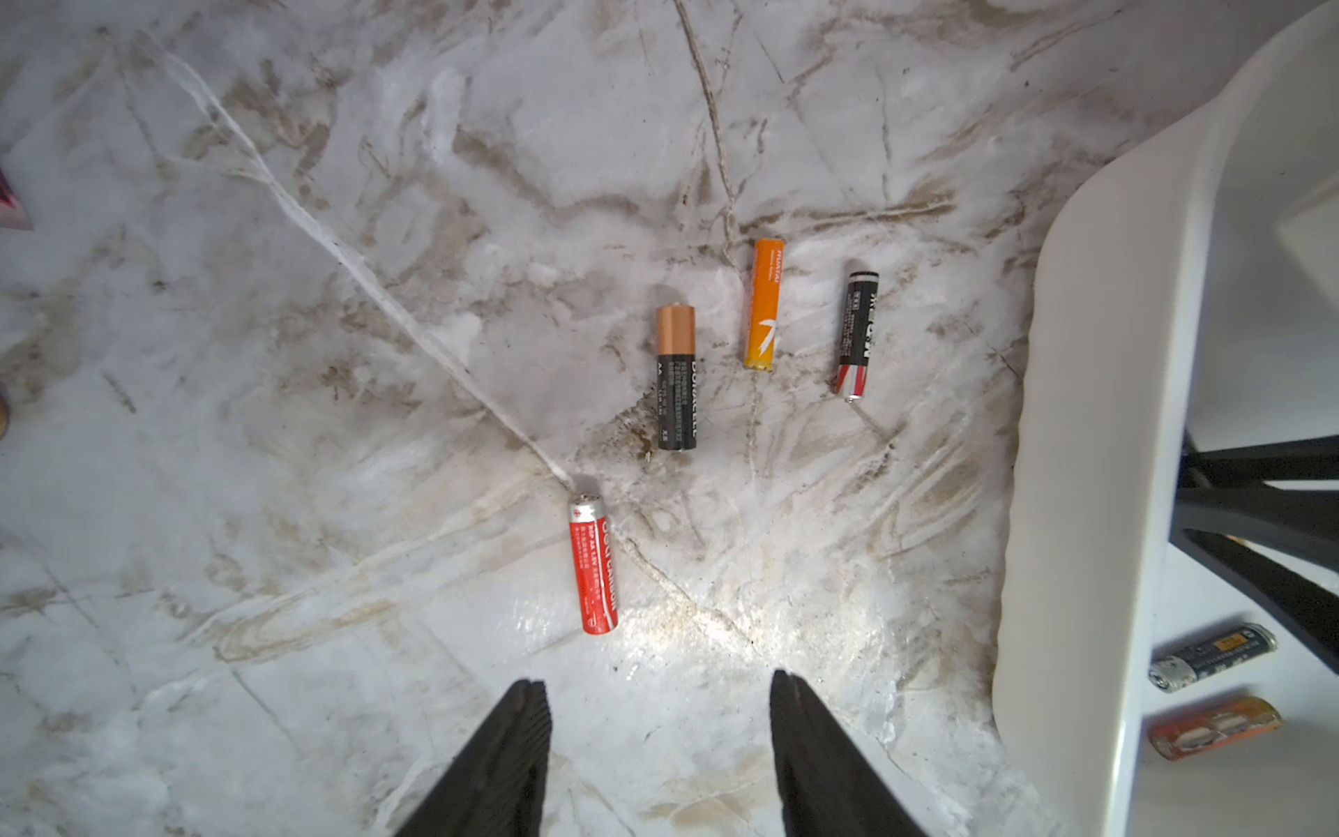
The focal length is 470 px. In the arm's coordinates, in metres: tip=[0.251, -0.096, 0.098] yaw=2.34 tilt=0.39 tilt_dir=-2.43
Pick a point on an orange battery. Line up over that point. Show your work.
Orange battery: pixel (769, 248)
Going straight down, the gripper lands at: (656, 553)
Gap right in the picture ≈ 0.040 m
Gap up in the picture ≈ 0.106 m
Picture right, in the arm's axes = (cos(yaw), sin(yaw)) = (cos(2.34), sin(2.34)) = (-0.696, 0.718)
Picture up, in the arm's axes = (-sin(yaw), cos(yaw)) = (-0.718, -0.696)
Move = gap right * picture right + gap up * picture up = 0.040 * (-0.696, 0.718) + 0.106 * (-0.718, -0.696) = (-0.104, -0.045) m
Target = tip + move = (0.251, -0.096) + (-0.104, -0.045) = (0.147, -0.141) m
Distance to move = sqrt((-0.104)^2 + (-0.045)^2) = 0.113 m
Lined up before moving (within 0.02 m)? 0.113 >= 0.02, so no
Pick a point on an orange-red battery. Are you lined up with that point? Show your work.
Orange-red battery: pixel (593, 556)
Going straight down, the gripper lands at: (656, 553)
Gap right in the picture ≈ -0.024 m
Gap up in the picture ≈ 0.002 m
Picture right, in the arm's axes = (cos(yaw), sin(yaw)) = (cos(2.34), sin(2.34)) = (-0.696, 0.718)
Picture up, in the arm's axes = (-sin(yaw), cos(yaw)) = (-0.718, -0.696)
Move = gap right * picture right + gap up * picture up = -0.024 * (-0.696, 0.718) + 0.002 * (-0.718, -0.696) = (0.015, -0.019) m
Target = tip + move = (0.251, -0.096) + (0.015, -0.019) = (0.266, -0.115) m
Distance to move = sqrt(0.015^2 + (-0.019)^2) = 0.024 m
Lined up (within 0.02 m)? 0.024 >= 0.02, so no
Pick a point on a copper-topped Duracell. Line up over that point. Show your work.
Copper-topped Duracell: pixel (676, 329)
Going straight down, the gripper lands at: (656, 553)
Gap right in the picture ≈ 0.007 m
Gap up in the picture ≈ 0.079 m
Picture right, in the arm's axes = (cos(yaw), sin(yaw)) = (cos(2.34), sin(2.34)) = (-0.696, 0.718)
Picture up, in the arm's axes = (-sin(yaw), cos(yaw)) = (-0.718, -0.696)
Move = gap right * picture right + gap up * picture up = 0.007 * (-0.696, 0.718) + 0.079 * (-0.718, -0.696) = (-0.062, -0.050) m
Target = tip + move = (0.251, -0.096) + (-0.062, -0.050) = (0.189, -0.146) m
Distance to move = sqrt((-0.062)^2 + (-0.050)^2) = 0.080 m
Lined up before moving (within 0.02 m)? 0.080 >= 0.02, so no
